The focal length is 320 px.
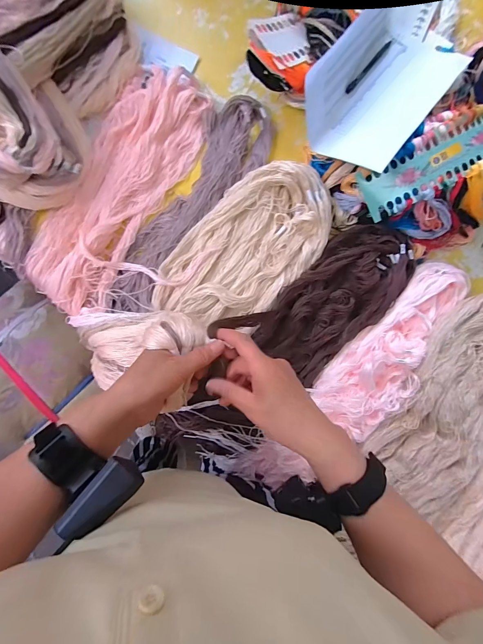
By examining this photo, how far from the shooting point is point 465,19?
1.866 ft

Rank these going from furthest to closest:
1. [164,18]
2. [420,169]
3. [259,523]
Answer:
[164,18] > [420,169] > [259,523]

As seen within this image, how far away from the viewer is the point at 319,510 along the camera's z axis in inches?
11.52

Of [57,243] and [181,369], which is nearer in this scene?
[181,369]

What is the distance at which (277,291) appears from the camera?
50.4cm

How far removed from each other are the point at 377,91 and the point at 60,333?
2.453ft

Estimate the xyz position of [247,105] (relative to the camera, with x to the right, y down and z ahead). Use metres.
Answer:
(0.009, -0.344, 0.505)

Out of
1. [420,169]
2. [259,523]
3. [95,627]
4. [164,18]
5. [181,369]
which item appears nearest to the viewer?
[95,627]

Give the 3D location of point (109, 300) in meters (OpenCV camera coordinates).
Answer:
(-0.194, -0.032, 0.467)

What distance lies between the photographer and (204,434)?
495mm

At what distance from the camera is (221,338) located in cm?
35.8

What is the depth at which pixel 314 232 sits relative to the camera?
1.678 ft

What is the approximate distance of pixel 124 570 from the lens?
0.175 metres

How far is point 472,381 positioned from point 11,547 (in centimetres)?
63.4

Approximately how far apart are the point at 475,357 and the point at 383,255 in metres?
0.237

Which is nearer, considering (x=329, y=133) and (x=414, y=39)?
(x=329, y=133)

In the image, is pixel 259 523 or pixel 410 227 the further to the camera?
pixel 410 227

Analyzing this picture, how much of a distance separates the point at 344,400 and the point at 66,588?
0.438 metres

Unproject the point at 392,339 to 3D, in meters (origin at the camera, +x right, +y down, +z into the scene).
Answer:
(0.255, 0.030, 0.535)

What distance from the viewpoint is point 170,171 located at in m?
0.512

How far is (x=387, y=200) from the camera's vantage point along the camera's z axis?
486mm

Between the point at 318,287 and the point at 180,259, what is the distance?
224 mm

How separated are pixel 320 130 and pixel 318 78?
67 millimetres
